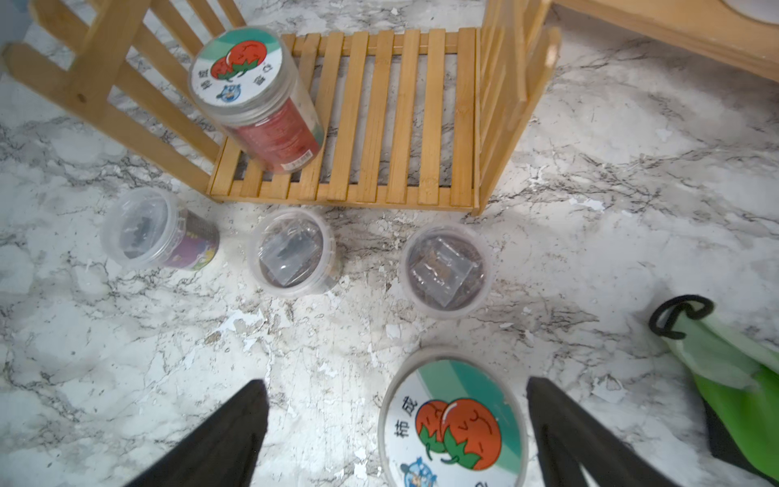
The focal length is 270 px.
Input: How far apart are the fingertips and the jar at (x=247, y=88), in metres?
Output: around 0.225 m
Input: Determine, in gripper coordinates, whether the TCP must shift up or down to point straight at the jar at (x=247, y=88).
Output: up
